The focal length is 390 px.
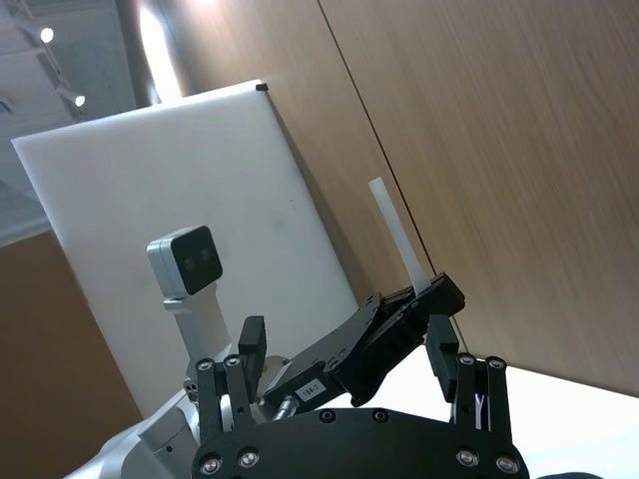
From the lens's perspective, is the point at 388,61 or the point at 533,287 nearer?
the point at 533,287

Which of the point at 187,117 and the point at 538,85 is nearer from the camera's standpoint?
the point at 538,85

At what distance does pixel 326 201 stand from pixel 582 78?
0.596 m

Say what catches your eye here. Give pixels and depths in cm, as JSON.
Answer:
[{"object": "straw", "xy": [399, 234], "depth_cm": 21.7}]

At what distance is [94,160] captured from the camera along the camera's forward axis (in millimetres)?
758

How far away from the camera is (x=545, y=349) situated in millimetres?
516

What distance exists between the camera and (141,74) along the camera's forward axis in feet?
8.357

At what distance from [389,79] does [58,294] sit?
28.80 inches

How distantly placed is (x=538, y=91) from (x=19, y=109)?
3388mm

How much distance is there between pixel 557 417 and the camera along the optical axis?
453mm

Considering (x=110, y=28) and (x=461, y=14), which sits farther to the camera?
(x=110, y=28)

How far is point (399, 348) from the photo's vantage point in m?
0.209

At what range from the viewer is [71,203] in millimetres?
741

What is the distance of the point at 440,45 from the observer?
18.06 inches

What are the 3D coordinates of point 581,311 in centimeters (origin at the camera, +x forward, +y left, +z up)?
(44.5, -29.8, -8.3)

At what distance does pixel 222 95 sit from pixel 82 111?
2578 millimetres

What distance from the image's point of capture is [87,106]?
286.0 centimetres

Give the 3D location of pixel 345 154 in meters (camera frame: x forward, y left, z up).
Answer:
(0.741, -0.046, 0.161)
